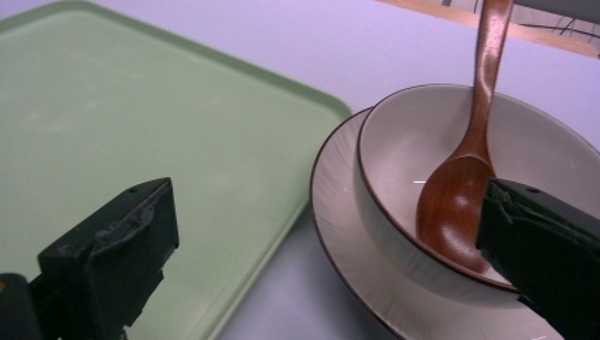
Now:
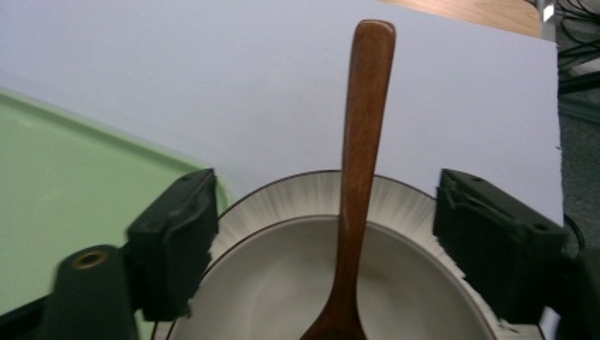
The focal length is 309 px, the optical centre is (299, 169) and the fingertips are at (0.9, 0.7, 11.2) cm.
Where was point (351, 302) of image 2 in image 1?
[483, 137]
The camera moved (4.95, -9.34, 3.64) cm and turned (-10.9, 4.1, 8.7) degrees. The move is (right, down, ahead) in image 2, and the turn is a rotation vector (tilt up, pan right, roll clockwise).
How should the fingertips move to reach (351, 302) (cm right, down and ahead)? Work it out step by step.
Same point in image 1: (483, 137)
Lens distortion: small
With the camera's turn undone = (483, 137) rotated by (10.9, -4.1, -8.7) degrees = (451, 52)
Parallax in y = 52 - 302 = -250 px
Pixels from centre = 52 - 169 = -117 px
Depth = (focal length * move down - pixels from centre * move ahead) / parallax = (309 * (-9.34) - (-117) * 3.64) / (-250) = (-2886.06 - (-425.88)) / (-250) = -2460.18 / (-250) = 9.8 cm
Right of the camera = (x - centre x) * depth / focal length = (351 - 299) * 9.8 / 309 = 1.6 cm
Down from the camera = (y - centre y) * depth / focal length = (302 - 169) * 9.8 / 309 = 4.2 cm
From the fingertips = (right, down, depth) - fingertips = (1.6, 4.2, 9.8) - (0.9, 0.7, 11.2) = (0.7, 3.5, -1.4) cm
If I closed now, would that point be between the fingertips? no
